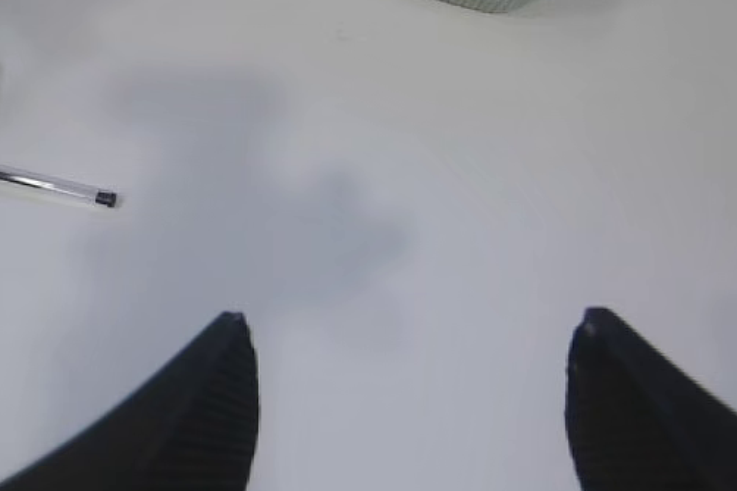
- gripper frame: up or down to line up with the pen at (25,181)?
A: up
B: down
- B: down
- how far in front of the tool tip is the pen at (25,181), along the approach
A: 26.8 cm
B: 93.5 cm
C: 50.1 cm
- A: 26.8 cm
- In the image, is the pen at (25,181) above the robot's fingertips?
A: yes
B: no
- A: yes
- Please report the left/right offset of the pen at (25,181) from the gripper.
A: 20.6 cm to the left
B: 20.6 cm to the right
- A: 20.6 cm to the left
